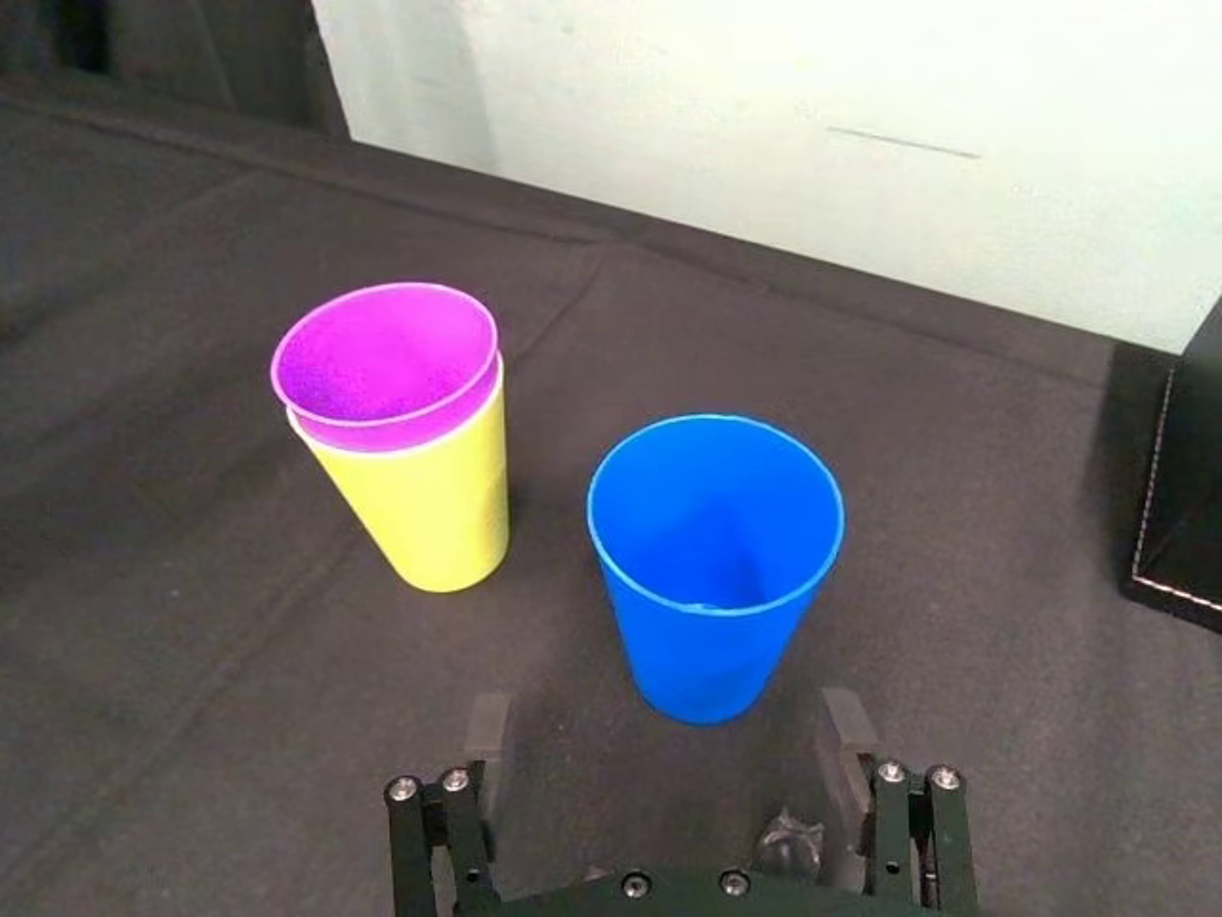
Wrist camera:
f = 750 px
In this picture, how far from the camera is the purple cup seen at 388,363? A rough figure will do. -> 25 cm.
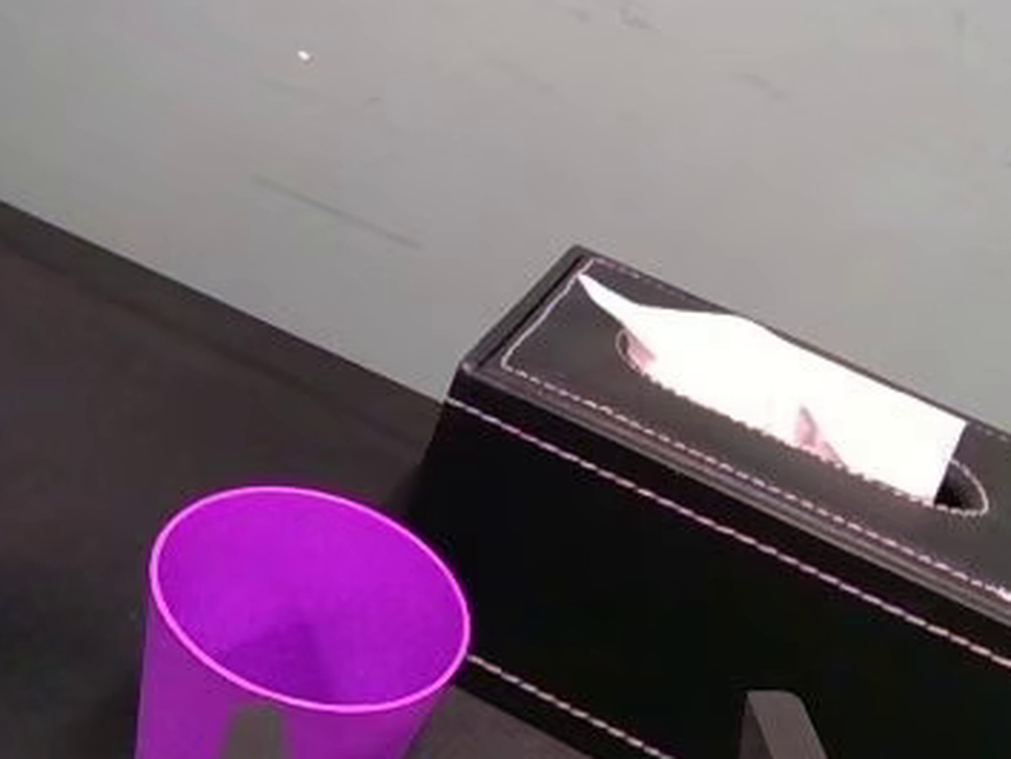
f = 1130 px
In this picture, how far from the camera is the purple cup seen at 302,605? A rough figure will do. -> 26 cm.
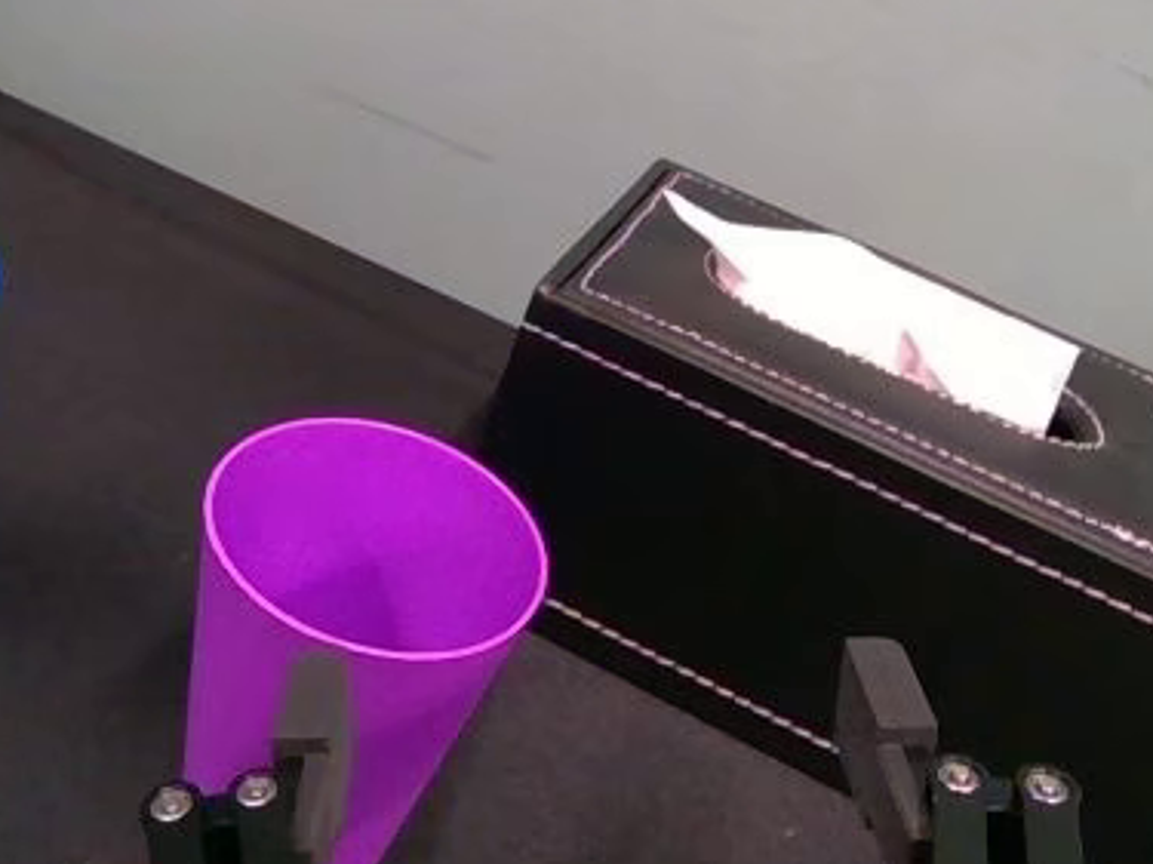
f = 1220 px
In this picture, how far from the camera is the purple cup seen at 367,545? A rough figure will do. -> 26 cm.
